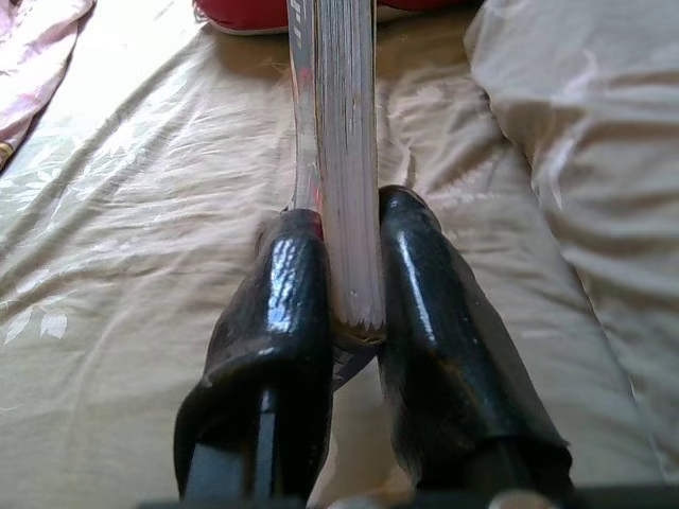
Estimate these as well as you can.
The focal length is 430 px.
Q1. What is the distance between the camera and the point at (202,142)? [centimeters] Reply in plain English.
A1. From the viewpoint of this photo, the point at (202,142) is 54.6 centimeters away.

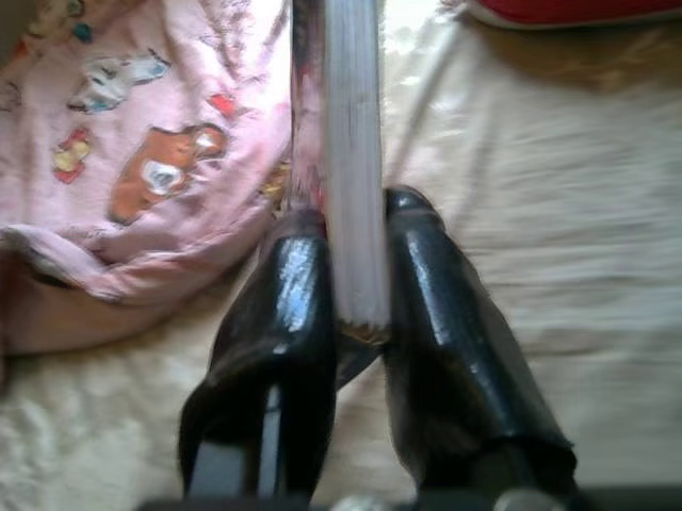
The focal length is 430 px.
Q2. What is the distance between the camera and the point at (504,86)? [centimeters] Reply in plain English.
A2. From the viewpoint of this photo, the point at (504,86) is 55.0 centimeters away.

